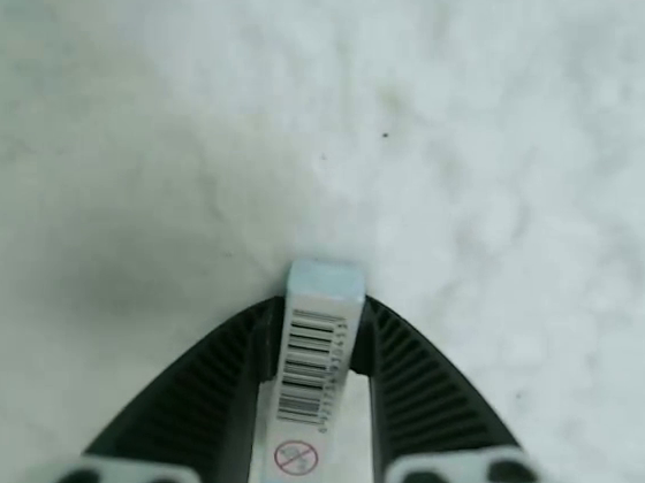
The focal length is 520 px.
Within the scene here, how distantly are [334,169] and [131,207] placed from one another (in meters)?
0.054

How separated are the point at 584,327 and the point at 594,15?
0.088 m

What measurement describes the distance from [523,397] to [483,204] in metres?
0.068

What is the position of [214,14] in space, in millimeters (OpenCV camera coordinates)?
(-25, -54, 123)

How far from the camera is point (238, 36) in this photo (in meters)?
0.124

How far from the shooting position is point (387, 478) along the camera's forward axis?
79 mm

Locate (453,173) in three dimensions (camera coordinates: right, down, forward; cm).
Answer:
(3.5, -1.8, 13.8)

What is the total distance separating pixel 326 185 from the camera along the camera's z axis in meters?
0.138

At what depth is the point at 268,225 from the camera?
0.140m

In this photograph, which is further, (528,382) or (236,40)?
(528,382)

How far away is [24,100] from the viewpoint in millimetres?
133

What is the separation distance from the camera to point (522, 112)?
0.132m

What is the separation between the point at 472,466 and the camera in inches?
3.09

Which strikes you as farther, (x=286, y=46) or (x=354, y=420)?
(x=354, y=420)

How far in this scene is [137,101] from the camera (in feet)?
0.430

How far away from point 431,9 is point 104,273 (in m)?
0.109

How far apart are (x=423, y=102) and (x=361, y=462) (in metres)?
0.119

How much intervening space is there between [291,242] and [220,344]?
3.8 cm

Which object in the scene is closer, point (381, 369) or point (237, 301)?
point (381, 369)

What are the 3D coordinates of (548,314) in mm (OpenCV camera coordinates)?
(67, 22, 154)

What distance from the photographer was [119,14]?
4.87 inches
